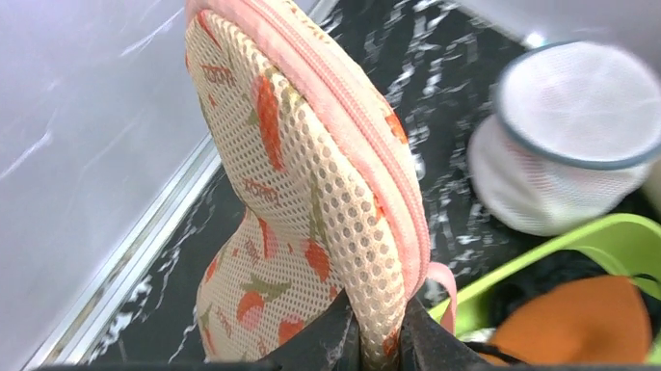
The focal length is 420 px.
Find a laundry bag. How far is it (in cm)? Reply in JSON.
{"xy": [566, 148], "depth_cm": 35.9}
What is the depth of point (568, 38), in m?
0.54
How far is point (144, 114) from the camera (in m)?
0.34
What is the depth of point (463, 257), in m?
0.45
